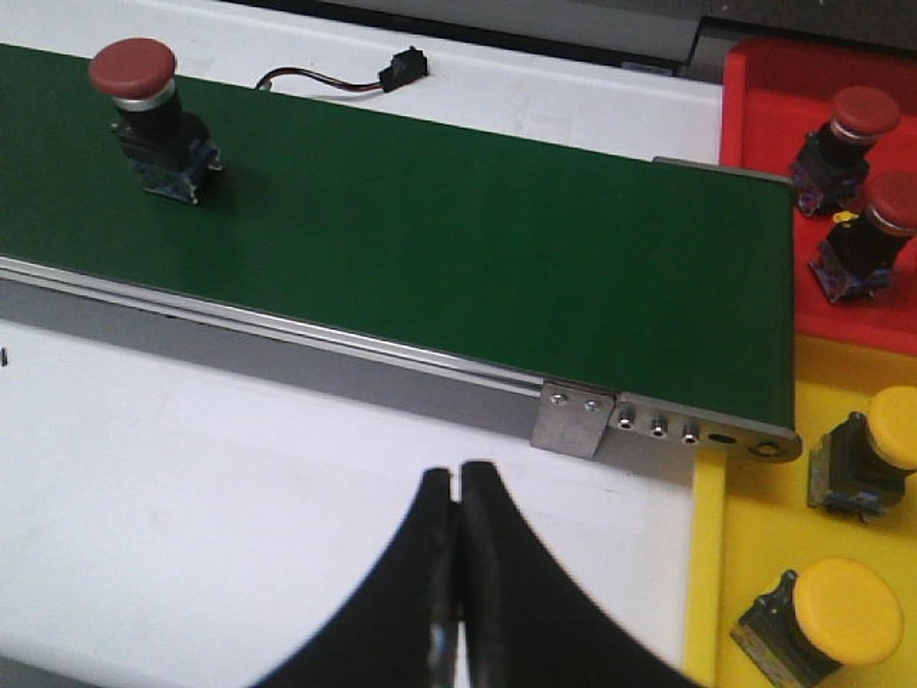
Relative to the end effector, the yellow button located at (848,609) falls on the right.
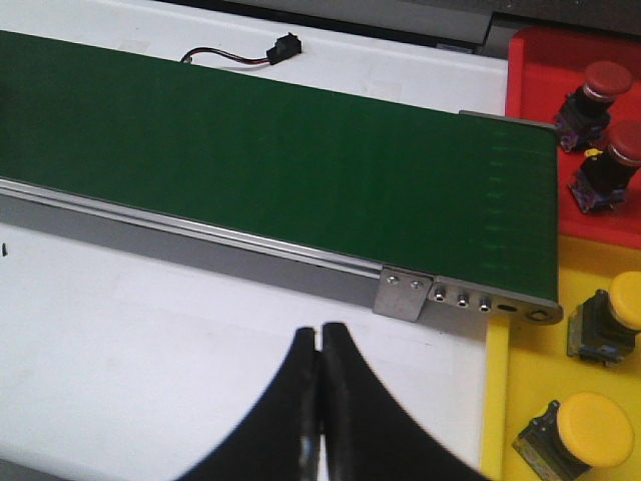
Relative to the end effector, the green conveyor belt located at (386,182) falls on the right.
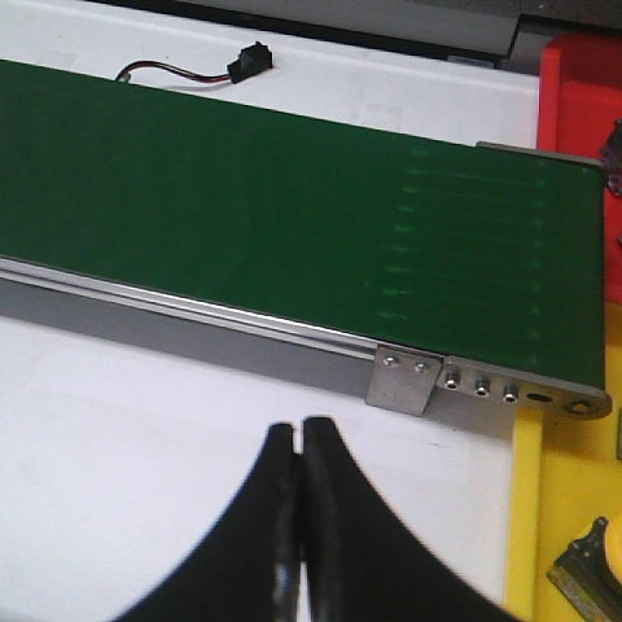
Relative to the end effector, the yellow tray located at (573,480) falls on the right.
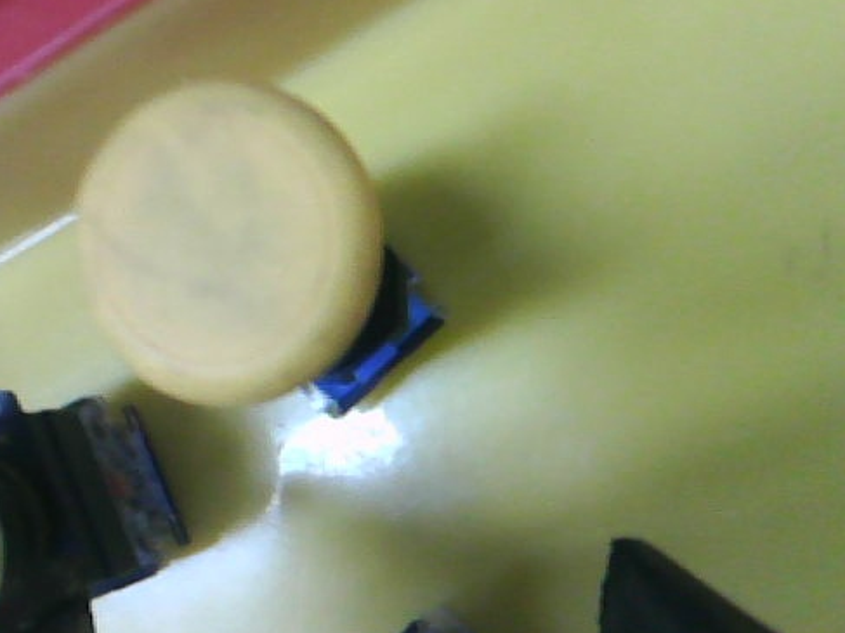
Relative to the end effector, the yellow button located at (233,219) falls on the left.
